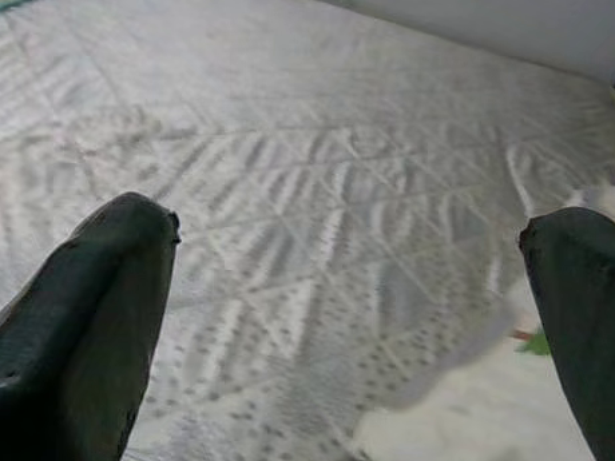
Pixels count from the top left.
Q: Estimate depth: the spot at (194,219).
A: 61.2 cm
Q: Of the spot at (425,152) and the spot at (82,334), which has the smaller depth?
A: the spot at (82,334)
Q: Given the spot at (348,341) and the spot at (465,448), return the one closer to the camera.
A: the spot at (465,448)
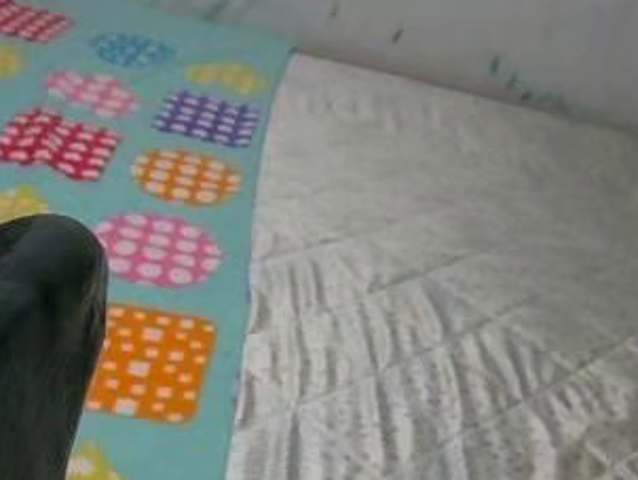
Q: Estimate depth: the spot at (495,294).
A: 91.8 cm
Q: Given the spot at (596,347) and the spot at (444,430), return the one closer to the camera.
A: the spot at (444,430)
